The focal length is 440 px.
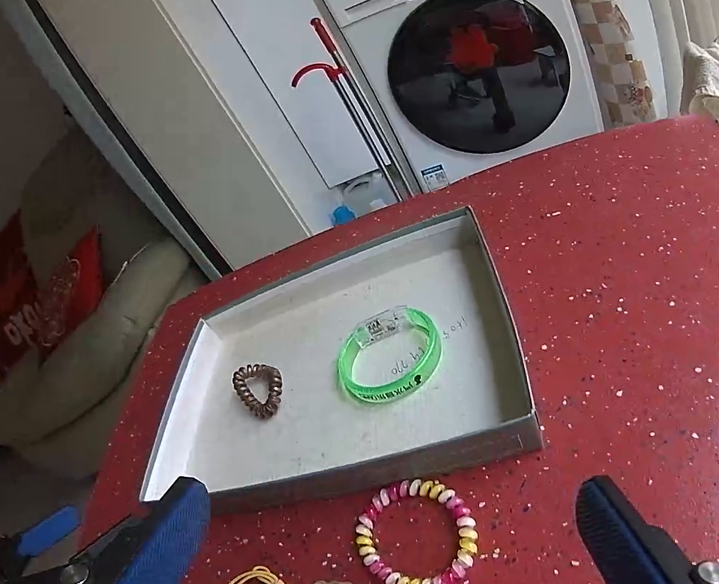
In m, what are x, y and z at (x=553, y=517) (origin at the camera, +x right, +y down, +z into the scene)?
(0.096, 0.109, 0.179)

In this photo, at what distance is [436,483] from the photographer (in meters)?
0.225

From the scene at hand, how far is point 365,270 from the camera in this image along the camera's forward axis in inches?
15.60

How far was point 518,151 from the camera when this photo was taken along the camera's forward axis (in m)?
1.187

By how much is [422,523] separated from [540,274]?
0.651ft

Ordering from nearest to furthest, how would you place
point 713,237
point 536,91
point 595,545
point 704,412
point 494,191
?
point 595,545 < point 704,412 < point 713,237 < point 494,191 < point 536,91

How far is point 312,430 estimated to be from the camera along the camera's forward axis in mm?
296

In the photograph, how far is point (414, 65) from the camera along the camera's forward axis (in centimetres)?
106.4

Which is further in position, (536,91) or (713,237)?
(536,91)

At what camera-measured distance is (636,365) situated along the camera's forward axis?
21.5cm

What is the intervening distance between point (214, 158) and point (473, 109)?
702 mm

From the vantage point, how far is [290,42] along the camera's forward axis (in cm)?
107.4

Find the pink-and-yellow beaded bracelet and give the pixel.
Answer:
(418, 536)

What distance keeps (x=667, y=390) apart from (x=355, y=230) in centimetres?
37.0

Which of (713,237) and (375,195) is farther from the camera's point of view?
(375,195)

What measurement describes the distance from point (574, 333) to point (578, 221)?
0.124 metres

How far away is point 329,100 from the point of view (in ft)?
3.899

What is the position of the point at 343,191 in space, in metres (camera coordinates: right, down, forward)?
(-0.055, -0.329, 1.394)
